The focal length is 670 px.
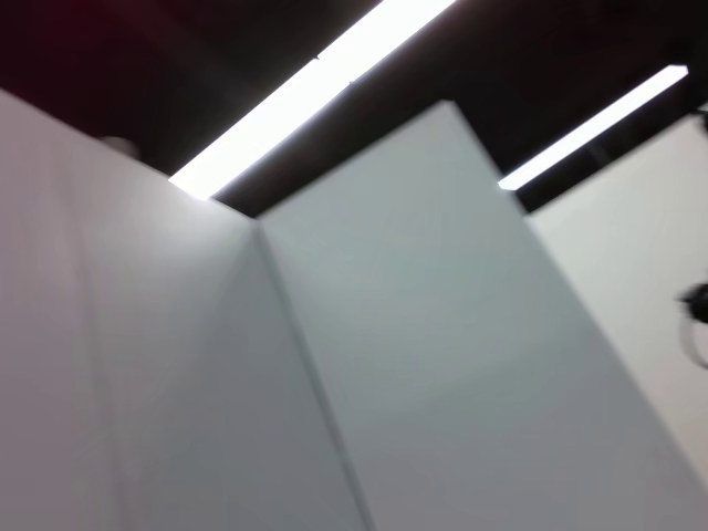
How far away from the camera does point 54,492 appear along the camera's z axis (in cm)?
59.3

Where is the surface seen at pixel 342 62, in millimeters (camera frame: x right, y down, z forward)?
(-15, -702, 2305)

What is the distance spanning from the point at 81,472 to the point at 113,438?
0.057m

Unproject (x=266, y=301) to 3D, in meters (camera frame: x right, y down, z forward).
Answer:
(-0.133, 0.055, 1.110)

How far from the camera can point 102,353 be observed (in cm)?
72.5

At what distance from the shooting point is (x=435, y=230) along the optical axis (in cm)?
106.8

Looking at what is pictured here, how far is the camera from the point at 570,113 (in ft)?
12.548

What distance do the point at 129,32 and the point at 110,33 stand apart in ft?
0.220

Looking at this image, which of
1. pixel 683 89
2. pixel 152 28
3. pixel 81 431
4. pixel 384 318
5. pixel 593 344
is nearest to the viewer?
pixel 81 431

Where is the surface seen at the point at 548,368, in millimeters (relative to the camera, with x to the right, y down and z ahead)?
(275, 138, 925)

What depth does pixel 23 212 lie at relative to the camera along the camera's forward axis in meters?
0.733

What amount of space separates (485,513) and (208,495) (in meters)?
0.382

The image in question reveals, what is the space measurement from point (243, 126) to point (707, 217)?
1.841 metres

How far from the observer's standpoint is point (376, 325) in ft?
3.529

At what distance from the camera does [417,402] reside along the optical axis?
3.301 feet

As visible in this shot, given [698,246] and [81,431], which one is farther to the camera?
[698,246]

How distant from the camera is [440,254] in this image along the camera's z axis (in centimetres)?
105.3

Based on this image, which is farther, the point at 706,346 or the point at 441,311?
the point at 706,346

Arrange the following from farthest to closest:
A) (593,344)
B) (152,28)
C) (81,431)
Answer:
(152,28)
(593,344)
(81,431)

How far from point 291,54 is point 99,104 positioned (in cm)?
77.4

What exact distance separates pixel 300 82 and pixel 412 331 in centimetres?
150.3

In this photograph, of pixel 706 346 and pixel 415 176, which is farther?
pixel 706 346

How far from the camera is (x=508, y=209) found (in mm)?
1018
